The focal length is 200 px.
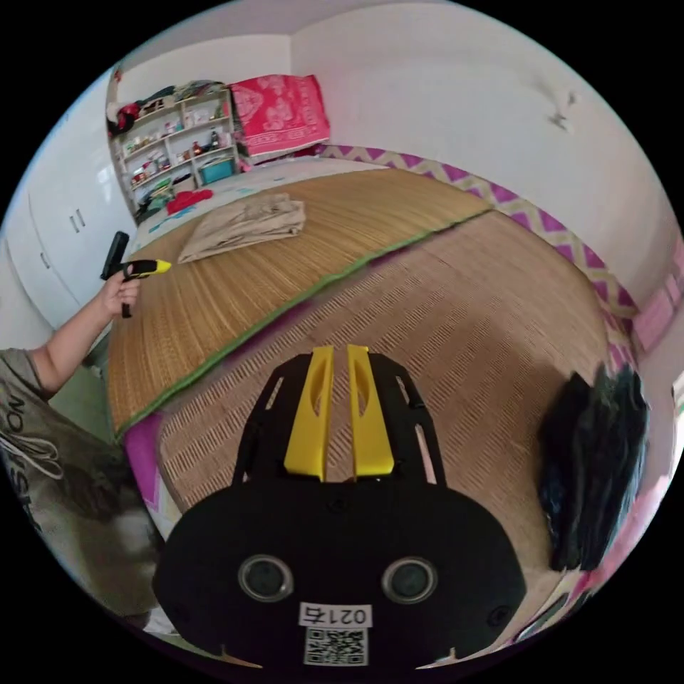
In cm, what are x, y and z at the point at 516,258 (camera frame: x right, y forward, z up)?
(74.0, 64.3, 39.2)

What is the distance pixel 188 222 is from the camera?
77.8 centimetres

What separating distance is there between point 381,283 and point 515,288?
500 millimetres

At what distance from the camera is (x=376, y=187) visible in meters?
0.924

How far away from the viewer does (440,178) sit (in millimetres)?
1173

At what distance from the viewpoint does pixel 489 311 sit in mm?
472

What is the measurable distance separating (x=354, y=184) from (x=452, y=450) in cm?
130.1

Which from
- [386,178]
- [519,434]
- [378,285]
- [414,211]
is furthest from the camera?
[386,178]

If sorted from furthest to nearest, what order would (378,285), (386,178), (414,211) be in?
(386,178) > (414,211) > (378,285)

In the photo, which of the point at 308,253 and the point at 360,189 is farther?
the point at 360,189

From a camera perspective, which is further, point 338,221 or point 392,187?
point 392,187

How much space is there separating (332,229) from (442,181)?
1341 mm

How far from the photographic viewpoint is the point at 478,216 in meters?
0.837

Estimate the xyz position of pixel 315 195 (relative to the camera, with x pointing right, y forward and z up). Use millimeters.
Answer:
(-152, 830, 759)

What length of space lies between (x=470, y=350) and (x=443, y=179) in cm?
162.3

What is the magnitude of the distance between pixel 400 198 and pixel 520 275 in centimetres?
67.0

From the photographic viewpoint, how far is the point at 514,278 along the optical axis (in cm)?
56.8

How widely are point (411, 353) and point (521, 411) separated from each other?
11.46 inches

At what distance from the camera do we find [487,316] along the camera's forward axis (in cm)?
46.3

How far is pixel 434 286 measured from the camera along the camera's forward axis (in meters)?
0.505

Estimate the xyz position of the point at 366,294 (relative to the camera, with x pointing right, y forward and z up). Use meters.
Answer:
(0.049, 0.474, 0.131)

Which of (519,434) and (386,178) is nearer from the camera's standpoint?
(519,434)

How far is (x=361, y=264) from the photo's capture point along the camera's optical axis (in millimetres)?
530
